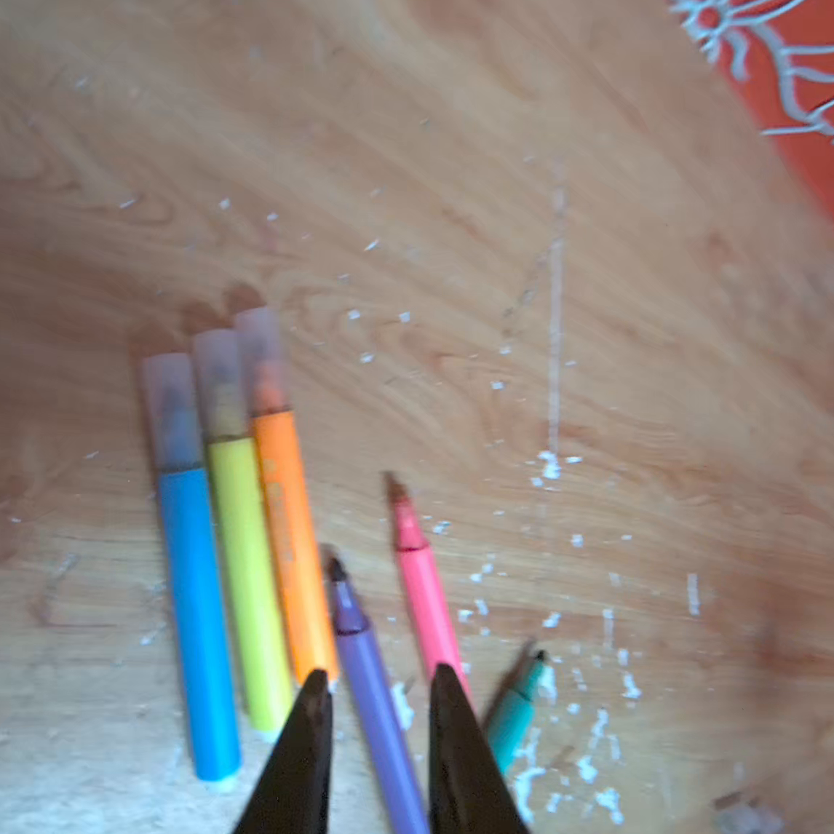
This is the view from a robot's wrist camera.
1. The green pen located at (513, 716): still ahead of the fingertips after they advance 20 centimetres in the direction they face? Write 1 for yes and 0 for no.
0
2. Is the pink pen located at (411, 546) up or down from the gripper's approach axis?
down
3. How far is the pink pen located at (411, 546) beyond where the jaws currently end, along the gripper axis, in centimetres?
10.1 centimetres
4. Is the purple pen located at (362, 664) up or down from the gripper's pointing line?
down
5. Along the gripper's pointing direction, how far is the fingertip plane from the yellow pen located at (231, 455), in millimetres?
83 millimetres
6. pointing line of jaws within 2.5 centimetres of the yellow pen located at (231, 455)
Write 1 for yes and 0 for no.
0
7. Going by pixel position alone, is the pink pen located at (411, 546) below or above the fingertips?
above
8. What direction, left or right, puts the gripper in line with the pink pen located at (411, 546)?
right
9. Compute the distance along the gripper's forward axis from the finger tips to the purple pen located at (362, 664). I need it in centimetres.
6.8 centimetres
